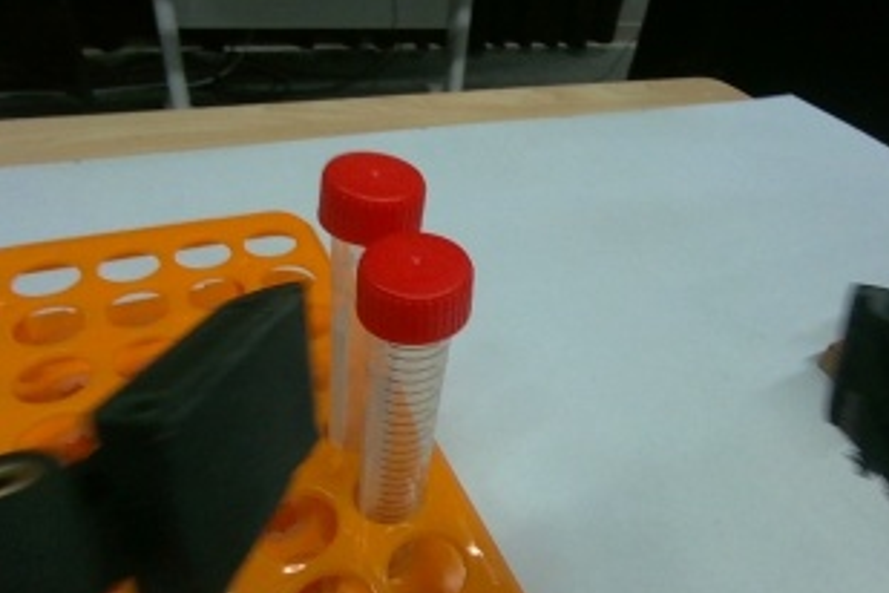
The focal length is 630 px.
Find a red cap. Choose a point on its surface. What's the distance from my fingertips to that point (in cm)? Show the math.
Where the fingertips would meet: pixel (568, 336), depth ≈ 11.4 cm
Red cap: pixel (372, 185), depth ≈ 12.2 cm
Forward = object depth − fingertip depth = 12.2 − 11.4 = 0.8 cm
Right of the fingertips ≈ -3.7 cm
Down from the fingertips ≈ -2.9 cm
Distance = √(forward² + right² + down²) = √(0.8² + (-3.7)² + (-2.9)²) = 4.8 cm
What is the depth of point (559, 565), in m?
0.200
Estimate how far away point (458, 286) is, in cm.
11.1
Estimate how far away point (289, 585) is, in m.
0.135
